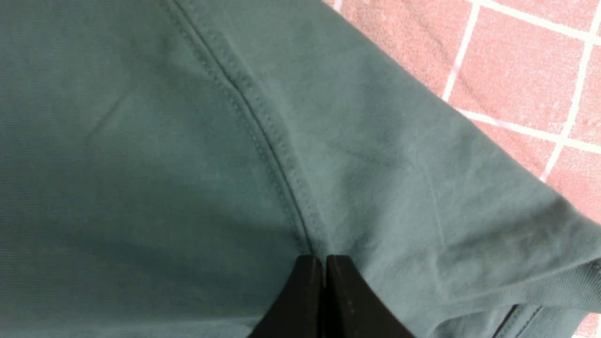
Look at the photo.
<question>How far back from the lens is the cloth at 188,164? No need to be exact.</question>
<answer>13 cm</answer>
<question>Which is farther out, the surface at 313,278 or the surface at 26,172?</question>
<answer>The surface at 26,172</answer>
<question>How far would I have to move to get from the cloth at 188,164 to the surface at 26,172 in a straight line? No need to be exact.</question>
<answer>5 cm</answer>
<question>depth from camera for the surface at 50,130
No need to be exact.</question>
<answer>13 cm</answer>
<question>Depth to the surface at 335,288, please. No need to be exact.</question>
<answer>10 cm</answer>
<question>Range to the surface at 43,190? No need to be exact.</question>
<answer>13 cm</answer>
